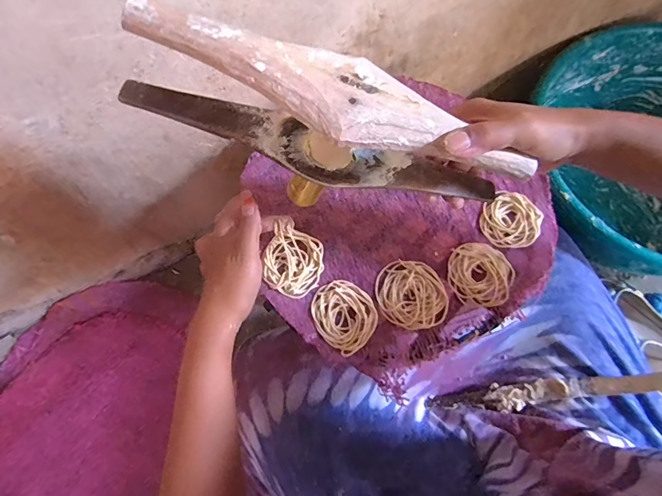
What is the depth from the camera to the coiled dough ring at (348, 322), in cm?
42.7
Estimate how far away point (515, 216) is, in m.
0.454
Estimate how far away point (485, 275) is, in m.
0.438
